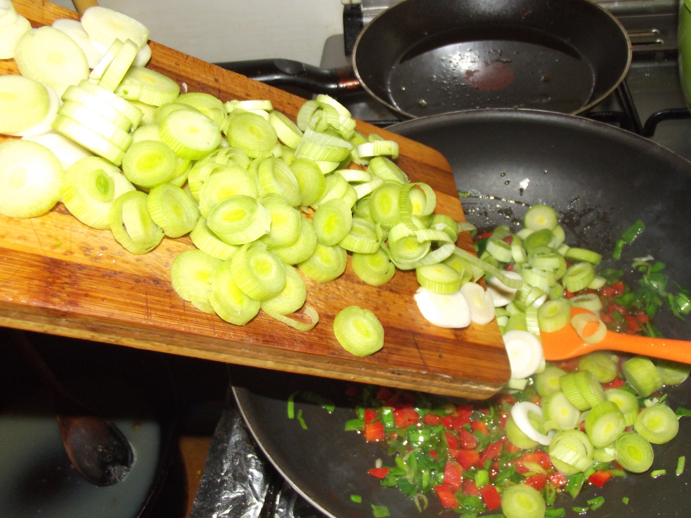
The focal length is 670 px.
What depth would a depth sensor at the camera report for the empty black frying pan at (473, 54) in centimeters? 58.7 centimeters
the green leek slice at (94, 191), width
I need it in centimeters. 3.2 centimeters
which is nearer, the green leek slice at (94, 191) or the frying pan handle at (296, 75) The green leek slice
